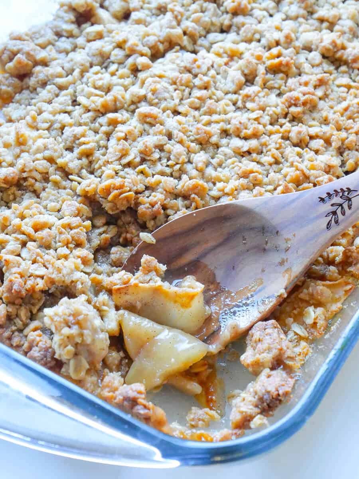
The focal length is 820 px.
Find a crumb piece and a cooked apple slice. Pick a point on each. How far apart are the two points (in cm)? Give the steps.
Crumb piece: at (77, 335), depth ≈ 33.1 cm
Cooked apple slice: at (165, 302), depth ≈ 36.1 cm
Gap in the image plane ≈ 3.7 cm
Depth gap = 36.1 - 33.1 = 3.0 cm
Total distance = sqrt(gap in the image plane^2 + depth gap^2) = sqrt(3.7^2 + 3.0^2) = 4.8 cm
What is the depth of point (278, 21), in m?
0.436
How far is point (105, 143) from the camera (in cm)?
39.1
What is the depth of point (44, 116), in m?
0.397
